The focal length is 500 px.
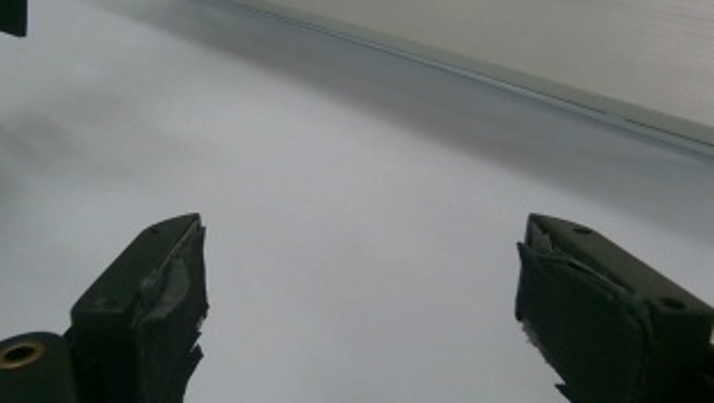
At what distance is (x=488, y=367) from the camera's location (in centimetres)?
19.2

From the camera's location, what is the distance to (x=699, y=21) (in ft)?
0.843

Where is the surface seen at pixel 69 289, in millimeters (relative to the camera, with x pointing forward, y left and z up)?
(248, 151, -46)

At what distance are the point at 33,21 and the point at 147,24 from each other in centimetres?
13.1

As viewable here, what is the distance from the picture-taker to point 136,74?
0.349m

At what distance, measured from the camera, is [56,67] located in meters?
0.375

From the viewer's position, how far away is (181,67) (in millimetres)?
344

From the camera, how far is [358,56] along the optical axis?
31.4cm

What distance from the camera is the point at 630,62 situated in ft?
0.818

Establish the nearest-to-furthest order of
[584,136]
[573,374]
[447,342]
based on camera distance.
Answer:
1. [573,374]
2. [447,342]
3. [584,136]

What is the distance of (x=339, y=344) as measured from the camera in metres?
0.207

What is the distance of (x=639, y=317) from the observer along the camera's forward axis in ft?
0.235

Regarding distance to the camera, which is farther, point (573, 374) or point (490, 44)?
point (490, 44)

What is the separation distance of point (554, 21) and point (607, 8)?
0.027 meters

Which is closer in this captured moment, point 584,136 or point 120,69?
point 584,136

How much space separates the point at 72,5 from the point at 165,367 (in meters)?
0.468

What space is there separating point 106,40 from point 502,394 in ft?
1.241

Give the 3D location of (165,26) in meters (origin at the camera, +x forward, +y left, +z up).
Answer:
(0.379, 0.149, 0.136)

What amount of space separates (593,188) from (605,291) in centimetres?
16.7

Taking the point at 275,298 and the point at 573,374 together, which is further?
the point at 275,298

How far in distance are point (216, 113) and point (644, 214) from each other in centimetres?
23.6

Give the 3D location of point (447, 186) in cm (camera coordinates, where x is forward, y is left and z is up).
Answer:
(24.5, -4.3, 0.7)

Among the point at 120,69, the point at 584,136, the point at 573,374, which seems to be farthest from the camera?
the point at 120,69
